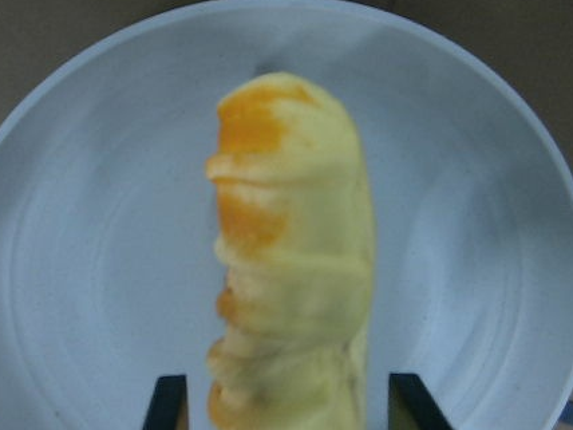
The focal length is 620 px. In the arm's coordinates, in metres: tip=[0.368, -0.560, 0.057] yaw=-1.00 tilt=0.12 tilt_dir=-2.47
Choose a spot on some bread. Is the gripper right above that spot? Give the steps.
Bread: at (287, 166)
Where the gripper would land: (286, 407)
Gap right in the image ≈ 0.002 m
Gap up in the image ≈ 0.062 m
Image right, in the arm's axes = (cos(yaw), sin(yaw)) = (cos(-1.00), sin(-1.00)) = (0.540, -0.841)
Image up, in the arm's axes = (-sin(yaw), cos(yaw)) = (0.841, 0.540)
Move = gap right * image right + gap up * image up = 0.002 * (0.540, -0.841) + 0.062 * (0.841, 0.540) = (0.053, 0.032) m
Target = tip + move = (0.368, -0.560) + (0.053, 0.032) = (0.421, -0.528) m
Distance to move = sqrt(0.053^2 + 0.032^2) = 0.062 m
Lined up (within 0.02 m)? 0.062 >= 0.02, so no
